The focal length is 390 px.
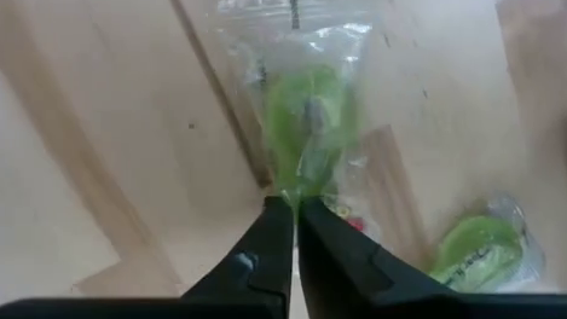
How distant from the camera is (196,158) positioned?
0.352 feet

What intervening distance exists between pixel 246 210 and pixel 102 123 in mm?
46

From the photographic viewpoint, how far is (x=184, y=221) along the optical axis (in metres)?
0.110

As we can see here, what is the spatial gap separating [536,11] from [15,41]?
14.8 centimetres

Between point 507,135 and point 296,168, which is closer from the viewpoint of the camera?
point 296,168

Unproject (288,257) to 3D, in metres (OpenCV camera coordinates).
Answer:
(0.001, 0.018, 0.072)

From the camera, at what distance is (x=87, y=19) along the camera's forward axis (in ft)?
0.301

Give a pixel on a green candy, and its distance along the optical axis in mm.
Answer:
(302,106), 108 mm

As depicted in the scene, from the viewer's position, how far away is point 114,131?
0.100 meters

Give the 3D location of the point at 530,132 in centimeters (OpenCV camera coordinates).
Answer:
(8.3, -0.9, 13.6)

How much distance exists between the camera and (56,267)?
10.4 cm

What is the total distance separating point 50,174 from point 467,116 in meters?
0.123

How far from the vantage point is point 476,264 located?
137mm

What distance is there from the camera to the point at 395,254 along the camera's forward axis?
0.436 ft

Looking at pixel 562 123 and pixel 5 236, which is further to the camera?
pixel 562 123

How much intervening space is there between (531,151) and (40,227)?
0.508 ft

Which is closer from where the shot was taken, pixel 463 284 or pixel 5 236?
pixel 5 236

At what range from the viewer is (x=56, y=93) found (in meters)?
0.094
